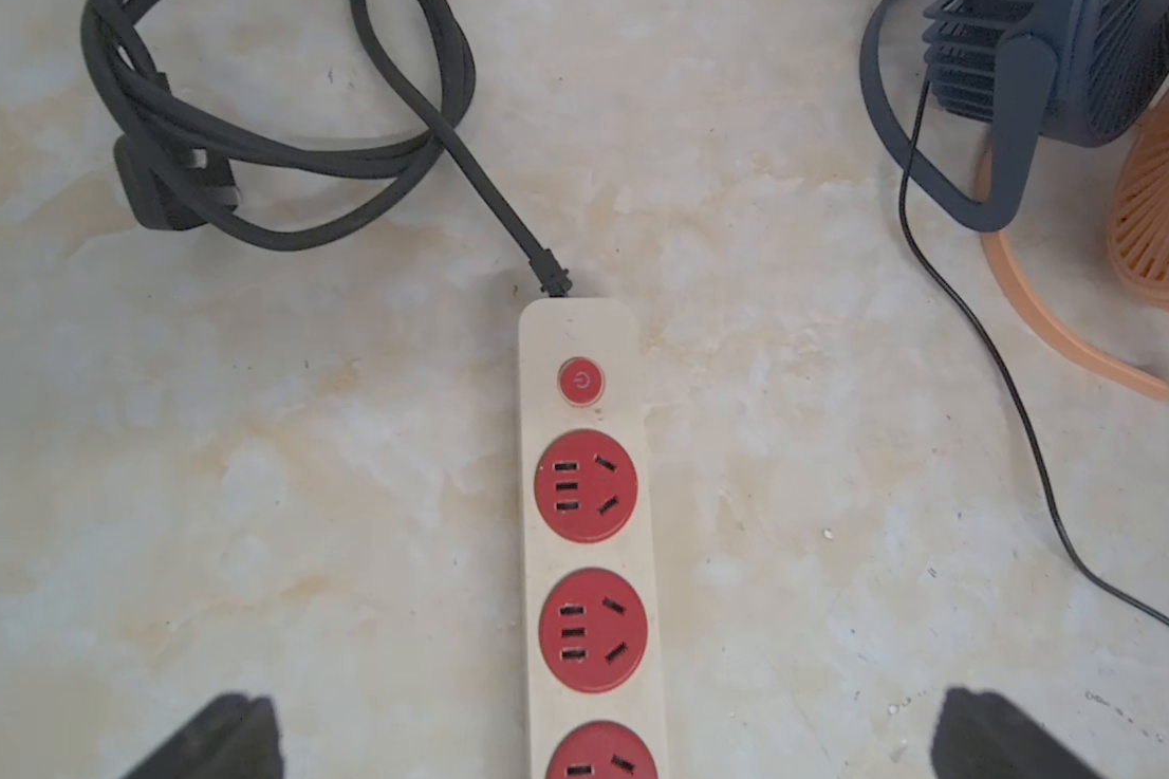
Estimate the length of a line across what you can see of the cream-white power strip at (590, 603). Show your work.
Real span: about 4.5 cm
Edge pixels: (525, 605), (658, 601)
Span in the image = sqrt((658 - 525)^2 + (605 - 601)^2) = 133 px
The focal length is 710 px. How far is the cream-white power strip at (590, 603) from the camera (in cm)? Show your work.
Distance from the camera = focal length * real span / span in the image = 710 * 4.5 / 133 = 24.0 cm
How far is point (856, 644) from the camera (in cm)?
27.3
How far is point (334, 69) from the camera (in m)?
0.307
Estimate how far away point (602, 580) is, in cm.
24.0
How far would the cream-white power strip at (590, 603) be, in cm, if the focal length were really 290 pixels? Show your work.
Distance from the camera = focal length * real span / span in the image = 290 * 4.5 / 133 = 9.8 cm
